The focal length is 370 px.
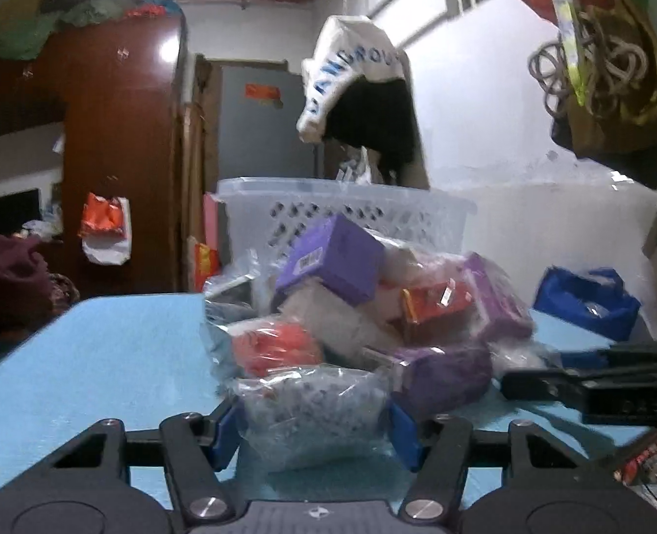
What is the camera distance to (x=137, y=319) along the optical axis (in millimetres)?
322

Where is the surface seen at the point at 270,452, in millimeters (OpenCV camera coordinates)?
(-21, 66, 118)

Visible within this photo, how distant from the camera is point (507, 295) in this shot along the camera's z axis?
9.08 inches

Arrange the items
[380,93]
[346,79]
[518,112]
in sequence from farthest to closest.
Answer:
[380,93], [346,79], [518,112]

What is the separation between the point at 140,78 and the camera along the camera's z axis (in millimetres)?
2005

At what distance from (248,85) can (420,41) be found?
163.9cm

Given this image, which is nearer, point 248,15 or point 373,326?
point 373,326

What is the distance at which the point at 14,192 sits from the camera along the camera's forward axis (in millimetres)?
2146

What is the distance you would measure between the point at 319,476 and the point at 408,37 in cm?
175.3

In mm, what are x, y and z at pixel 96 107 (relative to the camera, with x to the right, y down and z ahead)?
(-1531, -1141, 1938)

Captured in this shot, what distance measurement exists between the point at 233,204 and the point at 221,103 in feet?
8.478

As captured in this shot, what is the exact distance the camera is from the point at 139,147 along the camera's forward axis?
82.36 inches

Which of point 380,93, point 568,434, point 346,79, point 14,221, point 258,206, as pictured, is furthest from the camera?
point 14,221

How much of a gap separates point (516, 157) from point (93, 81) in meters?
2.532

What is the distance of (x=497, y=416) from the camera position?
0.579 feet

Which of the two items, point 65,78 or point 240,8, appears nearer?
point 65,78

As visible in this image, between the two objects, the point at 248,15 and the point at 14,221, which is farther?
the point at 248,15

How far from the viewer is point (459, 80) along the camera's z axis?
1133mm

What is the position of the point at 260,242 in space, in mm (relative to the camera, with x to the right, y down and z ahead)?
(-62, -23, 334)

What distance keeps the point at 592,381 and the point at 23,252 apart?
1.085 meters

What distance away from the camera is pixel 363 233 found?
0.716 ft

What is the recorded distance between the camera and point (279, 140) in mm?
2699

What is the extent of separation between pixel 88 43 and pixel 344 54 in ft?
6.533
